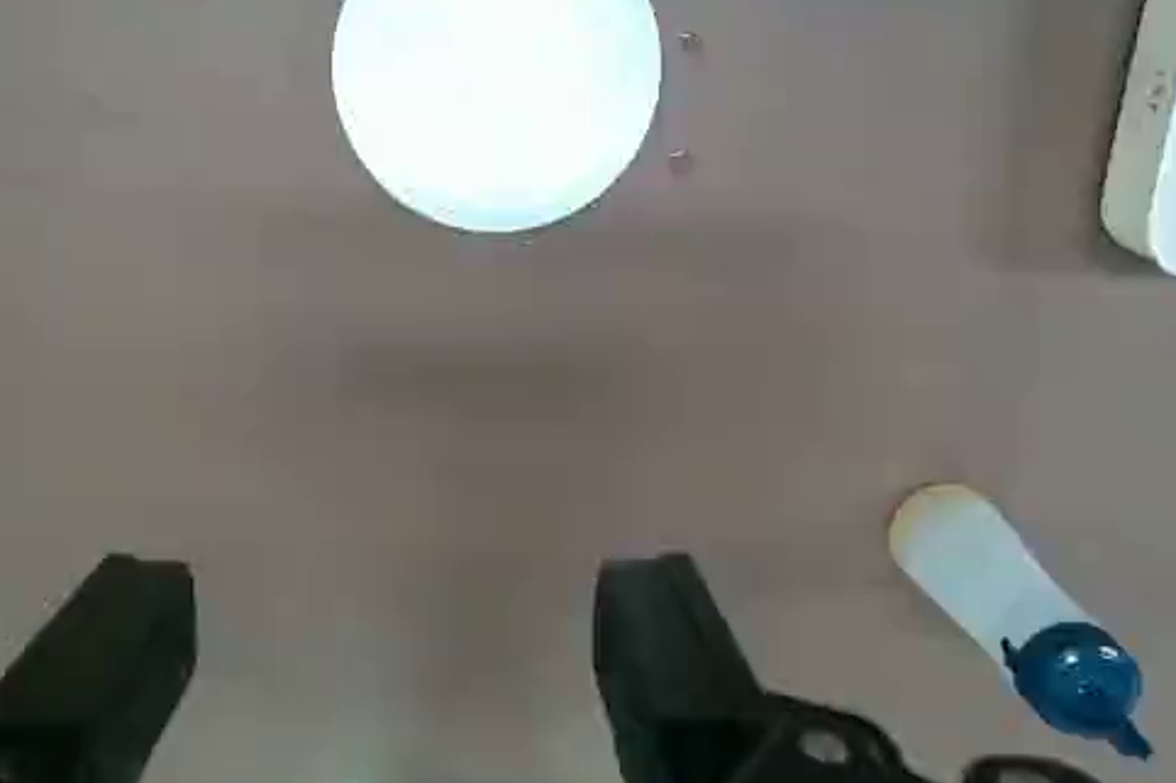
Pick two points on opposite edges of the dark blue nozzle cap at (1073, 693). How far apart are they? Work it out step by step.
True size ≈ 5.3 cm
Edge pixels: (1027, 700), (1141, 685)
Size in the image = sqrt((1141 - 1027)^2 + (700 - 685)^2) = 115 px
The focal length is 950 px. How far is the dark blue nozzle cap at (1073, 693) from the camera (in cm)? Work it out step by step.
Depth = focal length * true size / size in the image = 950 * 5.3 / 115 = 43.8 cm
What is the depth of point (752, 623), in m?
0.639
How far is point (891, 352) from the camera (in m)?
0.589
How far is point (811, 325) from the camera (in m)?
0.585
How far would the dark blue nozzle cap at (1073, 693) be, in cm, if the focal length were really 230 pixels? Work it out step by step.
Depth = focal length * true size / size in the image = 230 * 5.3 / 115 = 10.6 cm
